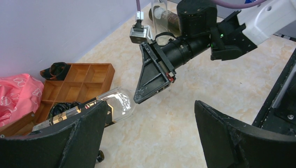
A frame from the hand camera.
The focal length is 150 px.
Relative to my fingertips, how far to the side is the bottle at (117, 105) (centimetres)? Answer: 6.5 centimetres left
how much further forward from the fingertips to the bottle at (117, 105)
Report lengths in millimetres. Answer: about 76 millimetres
